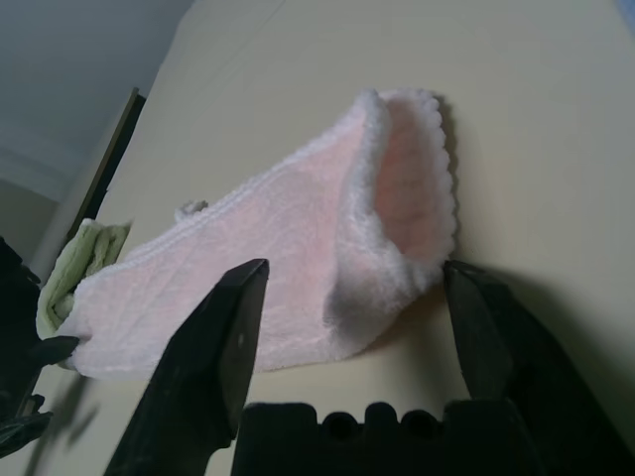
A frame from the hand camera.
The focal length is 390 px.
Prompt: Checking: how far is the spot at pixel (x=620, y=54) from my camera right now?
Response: Around 125 mm

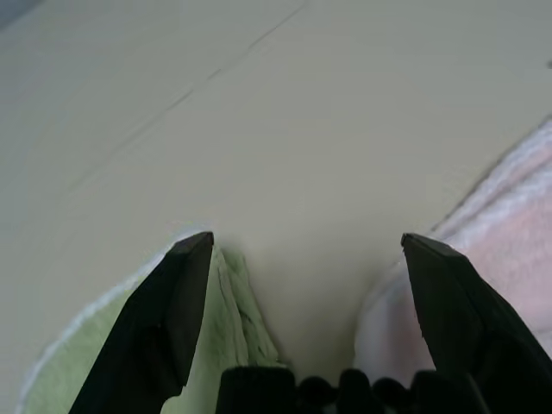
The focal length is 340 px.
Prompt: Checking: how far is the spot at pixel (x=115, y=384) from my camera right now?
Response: Around 64 mm

